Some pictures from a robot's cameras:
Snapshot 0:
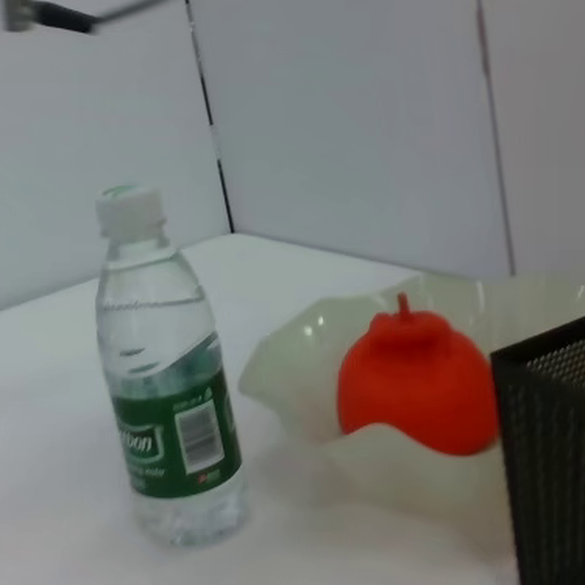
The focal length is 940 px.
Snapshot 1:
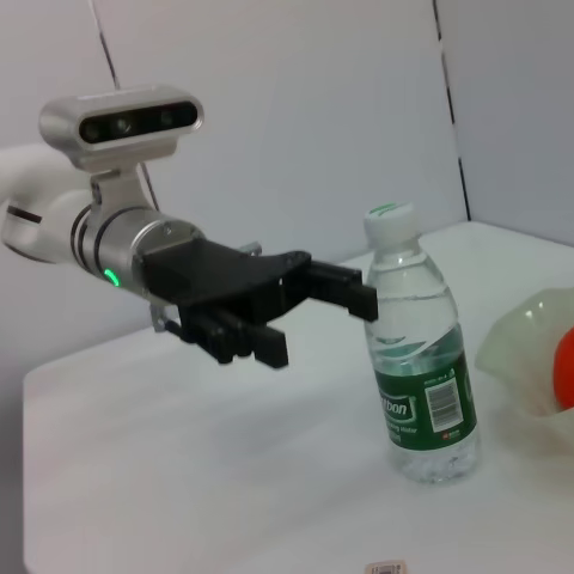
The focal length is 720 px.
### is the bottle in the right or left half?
right

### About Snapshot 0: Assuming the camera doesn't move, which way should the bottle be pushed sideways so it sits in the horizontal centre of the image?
right

